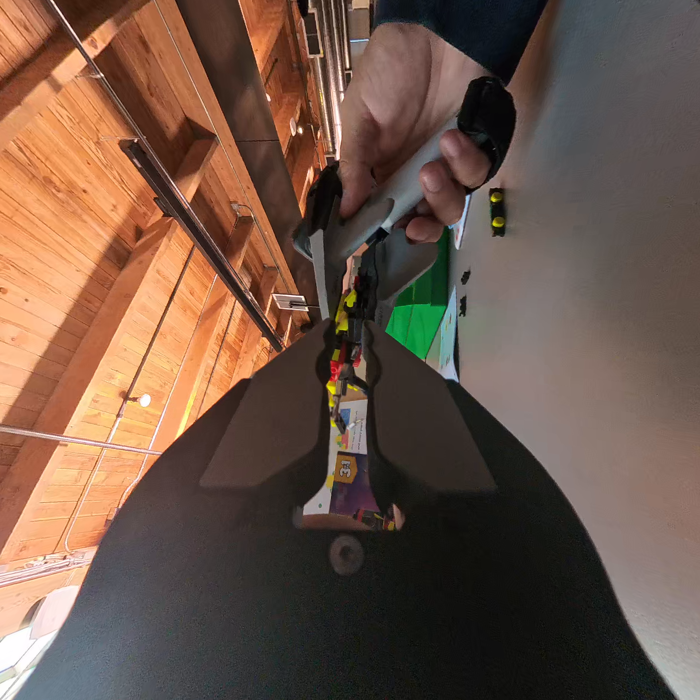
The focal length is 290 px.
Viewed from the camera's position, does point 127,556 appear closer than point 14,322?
Yes

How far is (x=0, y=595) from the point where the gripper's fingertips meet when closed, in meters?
3.019

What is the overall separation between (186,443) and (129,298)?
3.361 meters

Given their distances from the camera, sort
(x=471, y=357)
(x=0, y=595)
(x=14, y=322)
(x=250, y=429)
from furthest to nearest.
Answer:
(x=14, y=322), (x=0, y=595), (x=471, y=357), (x=250, y=429)

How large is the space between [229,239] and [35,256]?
9.125 feet

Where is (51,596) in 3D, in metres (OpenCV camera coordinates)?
(-1.901, 1.569, 1.868)

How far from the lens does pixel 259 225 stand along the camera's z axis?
4962 mm

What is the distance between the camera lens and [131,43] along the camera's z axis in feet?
9.364

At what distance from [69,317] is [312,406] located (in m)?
3.339

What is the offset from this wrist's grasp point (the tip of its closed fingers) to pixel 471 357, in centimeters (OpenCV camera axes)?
(11.6, 2.2, 12.6)

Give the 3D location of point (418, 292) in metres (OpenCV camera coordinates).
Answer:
(0.098, -0.081, 0.419)

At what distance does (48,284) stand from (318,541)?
3284mm

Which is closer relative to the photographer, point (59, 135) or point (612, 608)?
point (612, 608)

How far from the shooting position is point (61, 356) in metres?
2.417

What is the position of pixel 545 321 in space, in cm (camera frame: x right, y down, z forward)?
(9.8, -1.4, 14.7)

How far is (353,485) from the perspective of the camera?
377mm

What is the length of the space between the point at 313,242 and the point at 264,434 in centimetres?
14.4

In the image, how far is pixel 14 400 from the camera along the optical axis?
2.115 m

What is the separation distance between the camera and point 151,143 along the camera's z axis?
3.166m

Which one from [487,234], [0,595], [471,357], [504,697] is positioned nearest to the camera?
[504,697]

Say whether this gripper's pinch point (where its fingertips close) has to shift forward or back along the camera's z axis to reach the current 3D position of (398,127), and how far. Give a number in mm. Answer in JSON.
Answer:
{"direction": "forward", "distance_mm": 47}

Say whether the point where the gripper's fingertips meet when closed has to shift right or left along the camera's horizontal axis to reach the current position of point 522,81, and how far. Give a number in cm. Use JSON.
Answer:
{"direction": "right", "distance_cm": 11.9}

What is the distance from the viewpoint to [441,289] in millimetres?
434

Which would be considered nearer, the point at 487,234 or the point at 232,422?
the point at 232,422

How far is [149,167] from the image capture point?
2.644m

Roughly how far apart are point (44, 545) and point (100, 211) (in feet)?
9.306

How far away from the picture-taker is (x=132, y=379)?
3077 mm
